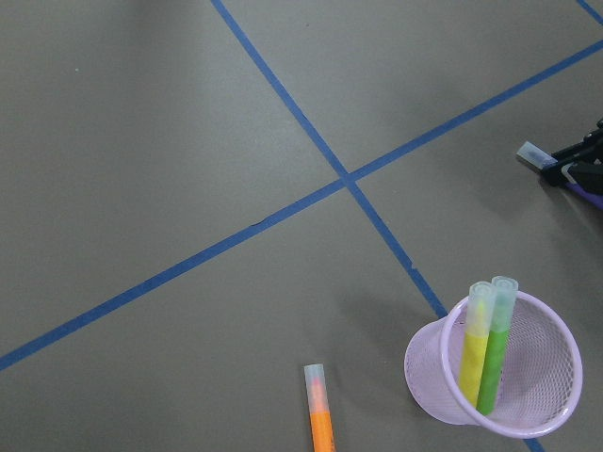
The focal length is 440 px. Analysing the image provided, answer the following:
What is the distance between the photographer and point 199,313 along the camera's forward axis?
0.37m

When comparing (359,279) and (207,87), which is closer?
(359,279)

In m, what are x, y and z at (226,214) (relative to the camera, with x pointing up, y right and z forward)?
(0.012, -0.069, 0.401)

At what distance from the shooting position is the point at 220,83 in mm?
454

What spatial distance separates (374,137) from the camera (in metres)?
0.44

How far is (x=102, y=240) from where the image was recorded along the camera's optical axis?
385mm

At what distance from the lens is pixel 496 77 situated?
1.578 feet

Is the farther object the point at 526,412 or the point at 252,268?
the point at 252,268

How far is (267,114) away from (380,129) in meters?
0.12

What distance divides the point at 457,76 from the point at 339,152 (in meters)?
0.17

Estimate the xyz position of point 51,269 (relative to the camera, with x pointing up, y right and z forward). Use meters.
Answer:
(-0.036, -0.214, 0.373)

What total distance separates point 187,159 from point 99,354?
0.19 meters

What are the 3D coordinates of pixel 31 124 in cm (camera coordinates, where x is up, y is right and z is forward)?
(10.0, -26.1, 42.2)

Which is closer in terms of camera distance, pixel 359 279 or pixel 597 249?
pixel 359 279

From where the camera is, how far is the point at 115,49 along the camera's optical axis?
461mm

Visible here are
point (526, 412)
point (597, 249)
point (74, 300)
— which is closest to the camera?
point (526, 412)

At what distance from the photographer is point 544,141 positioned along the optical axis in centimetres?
45.4

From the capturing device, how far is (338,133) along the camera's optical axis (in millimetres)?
441

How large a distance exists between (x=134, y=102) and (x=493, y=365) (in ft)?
1.30

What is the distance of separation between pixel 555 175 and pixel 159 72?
16.12 inches

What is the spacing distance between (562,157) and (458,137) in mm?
99

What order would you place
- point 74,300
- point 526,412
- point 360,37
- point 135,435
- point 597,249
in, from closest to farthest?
point 526,412 → point 135,435 → point 74,300 → point 597,249 → point 360,37

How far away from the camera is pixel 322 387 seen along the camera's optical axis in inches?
13.47
